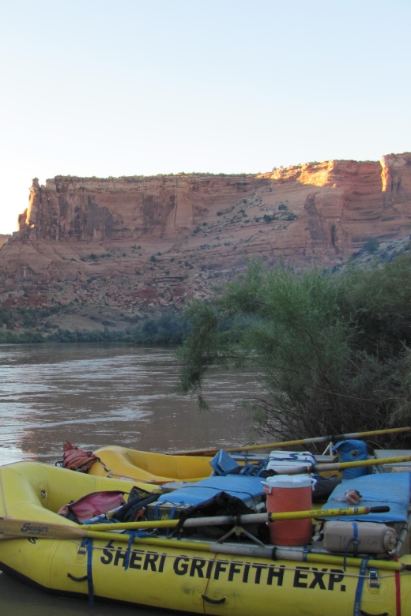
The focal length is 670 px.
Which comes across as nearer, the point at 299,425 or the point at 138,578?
the point at 138,578

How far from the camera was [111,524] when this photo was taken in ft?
16.6

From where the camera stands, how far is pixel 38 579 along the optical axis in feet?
17.1

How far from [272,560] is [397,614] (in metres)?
0.86

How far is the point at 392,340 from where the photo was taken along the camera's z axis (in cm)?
1013

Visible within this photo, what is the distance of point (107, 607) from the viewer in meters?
5.07

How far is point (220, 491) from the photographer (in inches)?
203

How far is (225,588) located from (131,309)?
72.3 m

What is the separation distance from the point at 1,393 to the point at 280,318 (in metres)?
13.6

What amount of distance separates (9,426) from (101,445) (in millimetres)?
3170

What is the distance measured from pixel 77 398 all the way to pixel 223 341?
9.37m

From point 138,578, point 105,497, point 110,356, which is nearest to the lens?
point 138,578

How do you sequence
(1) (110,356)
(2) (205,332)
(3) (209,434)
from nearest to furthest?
(2) (205,332), (3) (209,434), (1) (110,356)

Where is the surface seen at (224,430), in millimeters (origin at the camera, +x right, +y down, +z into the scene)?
(389, 2452, 13445)

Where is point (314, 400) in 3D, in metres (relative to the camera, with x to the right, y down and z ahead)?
(1.53, 1.29, 9.41)

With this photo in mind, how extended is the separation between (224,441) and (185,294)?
2519 inches

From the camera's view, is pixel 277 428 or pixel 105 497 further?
pixel 277 428

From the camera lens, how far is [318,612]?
435cm

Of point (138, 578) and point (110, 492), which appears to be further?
point (110, 492)

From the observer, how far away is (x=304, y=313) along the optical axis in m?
9.32

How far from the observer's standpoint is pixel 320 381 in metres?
9.18

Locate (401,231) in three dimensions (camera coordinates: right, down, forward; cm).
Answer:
(2183, -848, 7444)

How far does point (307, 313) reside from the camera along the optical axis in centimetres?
946
